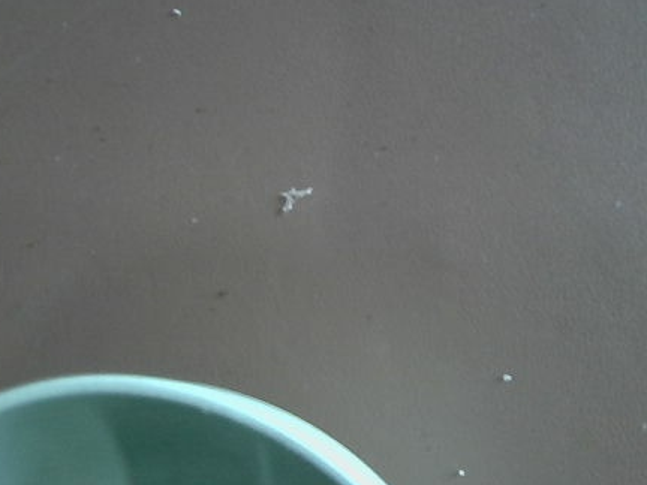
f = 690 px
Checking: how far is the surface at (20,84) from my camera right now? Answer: 191 mm.
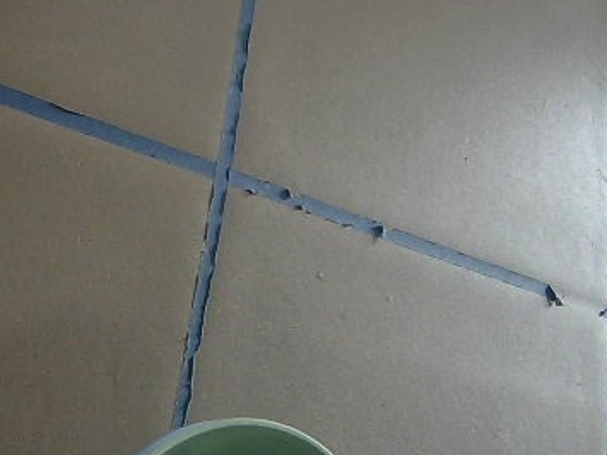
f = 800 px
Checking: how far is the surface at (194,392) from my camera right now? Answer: 425 mm.
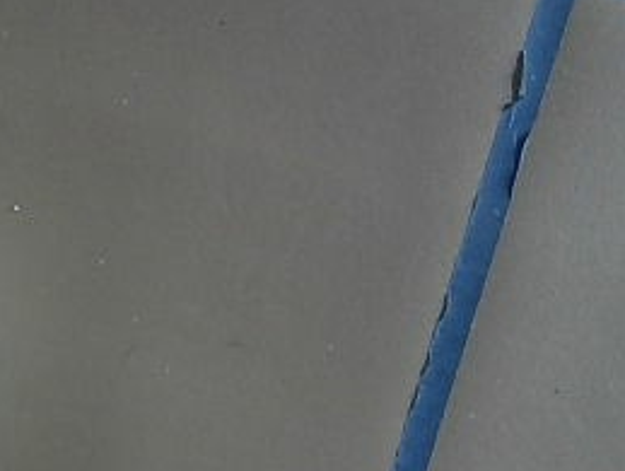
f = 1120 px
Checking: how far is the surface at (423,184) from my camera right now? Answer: 346 mm.
